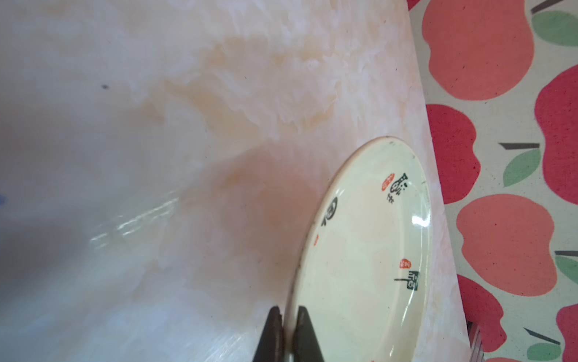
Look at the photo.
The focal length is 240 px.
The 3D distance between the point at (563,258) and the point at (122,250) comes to 588 mm.
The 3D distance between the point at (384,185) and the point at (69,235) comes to 162 mm.
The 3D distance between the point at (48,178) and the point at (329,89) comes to 204 mm.
